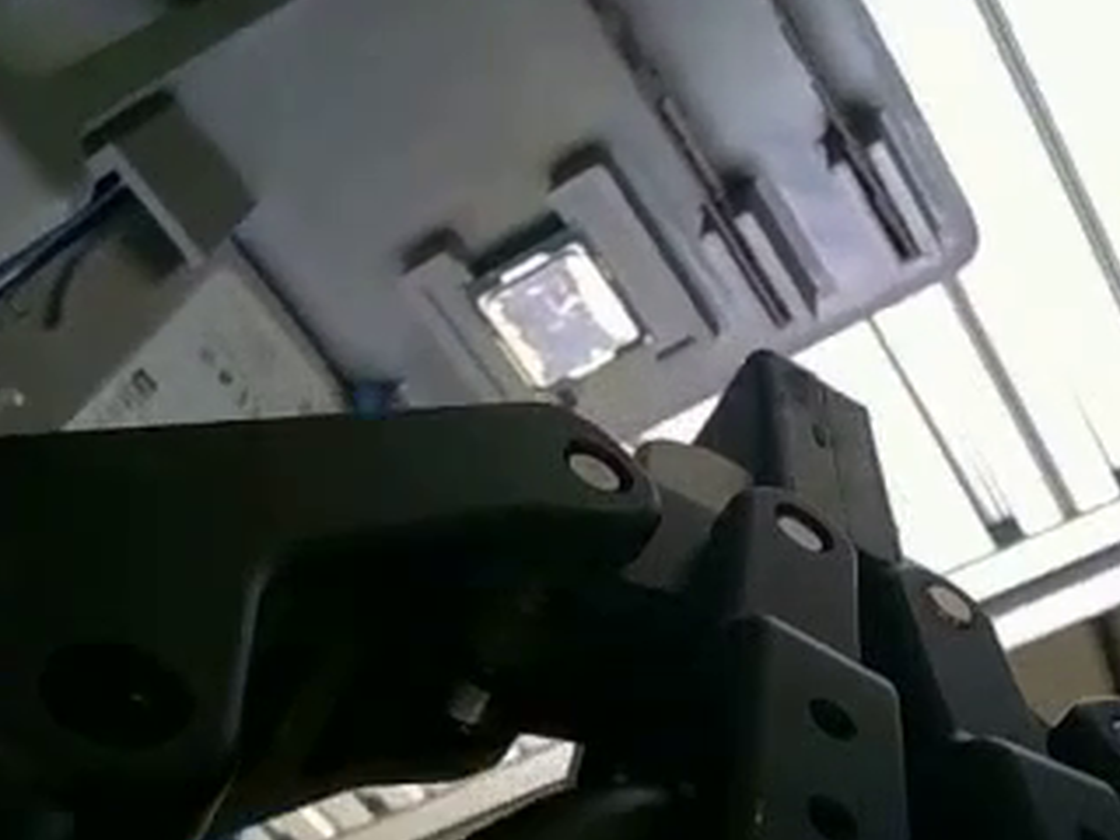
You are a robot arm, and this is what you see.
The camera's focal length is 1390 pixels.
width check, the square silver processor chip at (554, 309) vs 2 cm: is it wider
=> Yep
